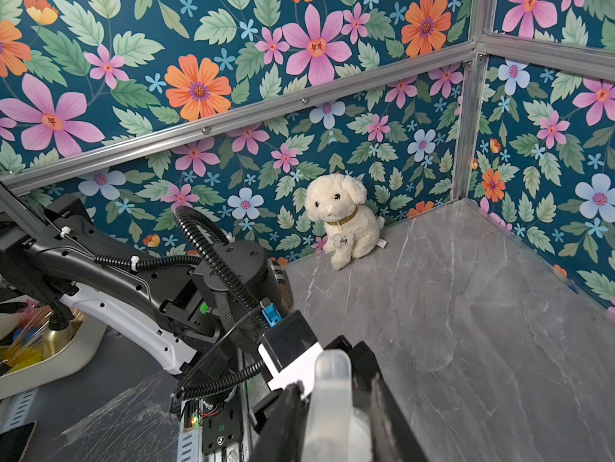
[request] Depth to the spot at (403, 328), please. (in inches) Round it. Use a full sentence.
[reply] From the lens, the spot at (403, 328) is about 24 inches away.
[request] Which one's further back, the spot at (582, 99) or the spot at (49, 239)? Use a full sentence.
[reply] Depth comparison of the spot at (582, 99) and the spot at (49, 239): the farther is the spot at (582, 99).
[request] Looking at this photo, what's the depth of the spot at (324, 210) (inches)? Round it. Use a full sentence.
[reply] The spot at (324, 210) lies at roughly 27 inches from the camera.
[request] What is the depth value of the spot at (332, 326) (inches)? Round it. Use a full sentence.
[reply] The spot at (332, 326) lies at roughly 26 inches from the camera.
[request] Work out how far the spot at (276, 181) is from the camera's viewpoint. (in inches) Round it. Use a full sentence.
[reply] In this image, the depth of the spot at (276, 181) is roughly 29 inches.
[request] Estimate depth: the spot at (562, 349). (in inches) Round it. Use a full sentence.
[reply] The photo places the spot at (562, 349) at a depth of 20 inches.
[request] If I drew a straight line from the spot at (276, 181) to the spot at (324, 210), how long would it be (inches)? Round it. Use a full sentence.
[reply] The direct distance between the spot at (276, 181) and the spot at (324, 210) works out to 6 inches.
